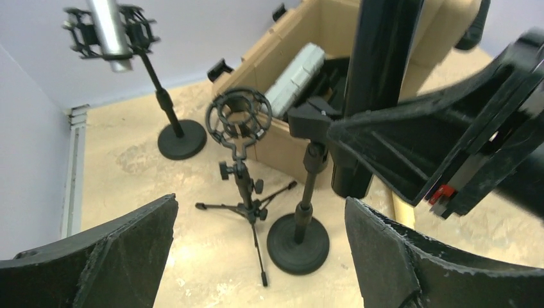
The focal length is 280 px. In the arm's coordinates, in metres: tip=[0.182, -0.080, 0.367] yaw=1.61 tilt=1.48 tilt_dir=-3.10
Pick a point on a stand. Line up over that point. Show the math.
Stand: pixel (260, 257)
Spot straight below the gripper: (280, 304)
Gap right in the picture ≈ -0.032 m
Gap up in the picture ≈ 0.069 m
Picture right, in the arm's axes = (cos(yaw), sin(yaw)) = (cos(1.61), sin(1.61)) = (-0.039, 0.999)
Picture up, in the arm's axes = (-sin(yaw), cos(yaw)) = (-0.999, -0.039)
Move = gap right × picture right + gap up × picture up = -0.032 × (-0.039, 0.999) + 0.069 × (-0.999, -0.039) = (-0.068, -0.035) m
New position = tip + move = (0.182, -0.080) + (-0.068, -0.035) = (0.114, -0.115) m
Distance to move = √((-0.068)² + (-0.035)²) = 0.076 m
Already lined up (within 0.02 m)? 0.076 ≥ 0.02, so no
